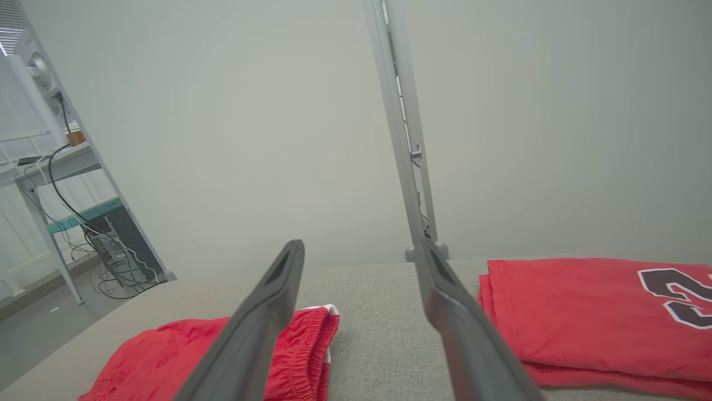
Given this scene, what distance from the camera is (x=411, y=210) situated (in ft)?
2.28

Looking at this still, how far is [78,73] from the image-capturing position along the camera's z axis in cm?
73.0

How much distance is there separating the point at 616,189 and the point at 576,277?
16.54 inches

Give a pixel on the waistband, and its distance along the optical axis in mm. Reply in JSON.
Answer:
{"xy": [320, 328], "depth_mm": 274}

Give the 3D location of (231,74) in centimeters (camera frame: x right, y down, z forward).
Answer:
(-29.3, -29.3, 64.6)

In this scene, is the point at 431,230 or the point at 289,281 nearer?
the point at 289,281

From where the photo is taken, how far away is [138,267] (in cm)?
131.1

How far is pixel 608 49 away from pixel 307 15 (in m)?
0.57

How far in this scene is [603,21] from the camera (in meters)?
0.45

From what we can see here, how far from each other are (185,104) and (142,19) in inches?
8.26

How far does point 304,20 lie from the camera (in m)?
0.56

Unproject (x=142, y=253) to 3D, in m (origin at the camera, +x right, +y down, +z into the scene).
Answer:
(-1.008, 0.265, 1.274)

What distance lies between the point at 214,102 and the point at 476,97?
2.035 feet

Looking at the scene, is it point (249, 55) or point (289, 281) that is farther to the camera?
point (249, 55)

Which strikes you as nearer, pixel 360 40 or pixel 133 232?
pixel 360 40

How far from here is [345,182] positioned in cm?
70.8

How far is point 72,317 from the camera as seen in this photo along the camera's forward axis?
1274mm

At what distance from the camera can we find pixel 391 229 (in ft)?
2.38
